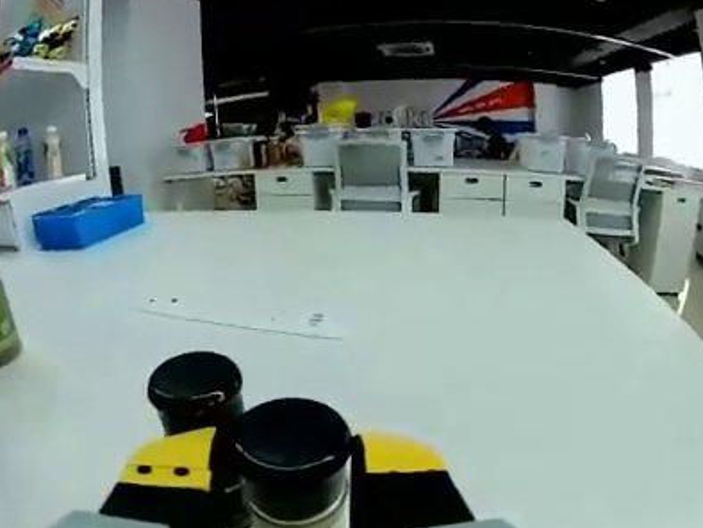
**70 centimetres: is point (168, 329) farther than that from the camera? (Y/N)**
N

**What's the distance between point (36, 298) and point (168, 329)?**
Looks like 30.0 centimetres.

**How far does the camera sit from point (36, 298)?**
I'd estimate 44.8 centimetres.

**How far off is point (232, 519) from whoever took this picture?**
Estimated at 15.1 centimetres.

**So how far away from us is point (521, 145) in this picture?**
Close to 226.0 centimetres.

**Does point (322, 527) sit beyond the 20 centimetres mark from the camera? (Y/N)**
N

